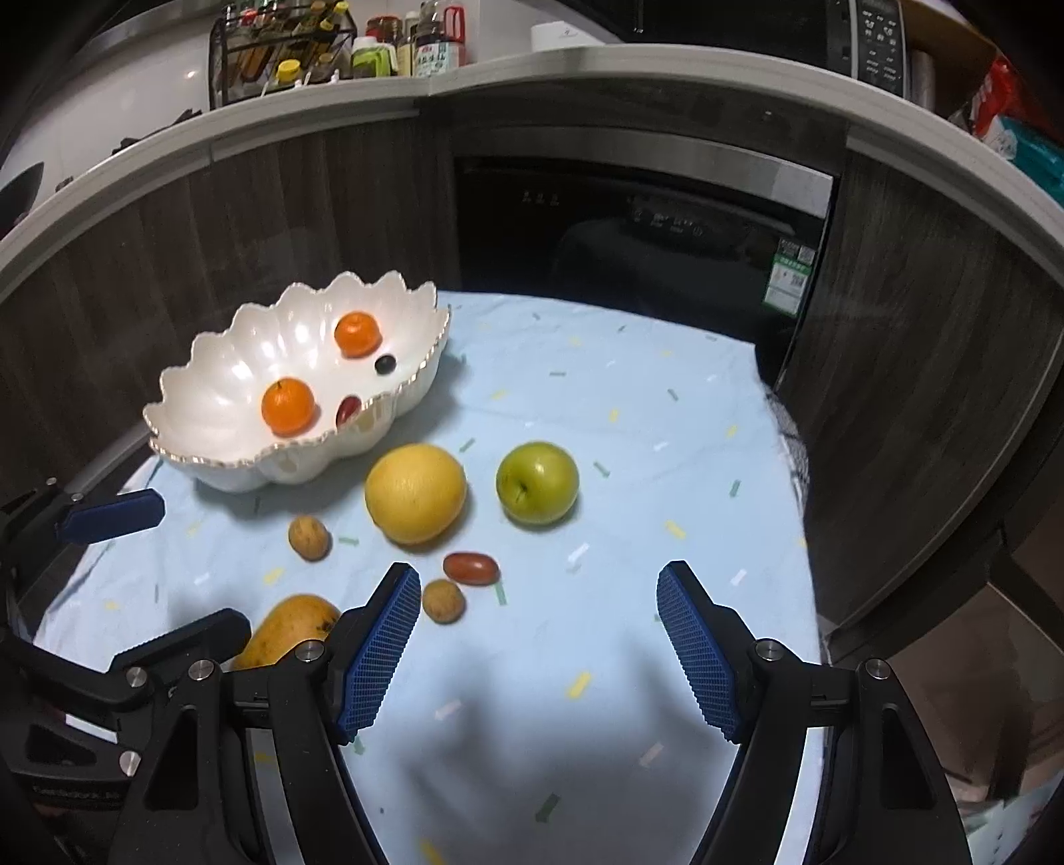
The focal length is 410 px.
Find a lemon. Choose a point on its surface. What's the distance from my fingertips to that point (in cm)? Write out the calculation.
Where the fingertips would meet: at (540, 571), depth ~ 12.9 cm
Lemon: at (415, 488), depth ~ 20.8 cm
Forward = object depth - fingertip depth = 20.8 - 12.9 = 7.9 cm
Right of the fingertips ~ -6.4 cm
Down from the fingertips ~ -2.1 cm
Total distance = sqrt(forward**2 + right**2 + down**2) = sqrt(7.9**2 + (-6.4)**2 + (-2.1)**2) = 10.4 cm
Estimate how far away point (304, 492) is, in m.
0.258
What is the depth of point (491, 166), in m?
0.528
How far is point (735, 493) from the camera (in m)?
0.253
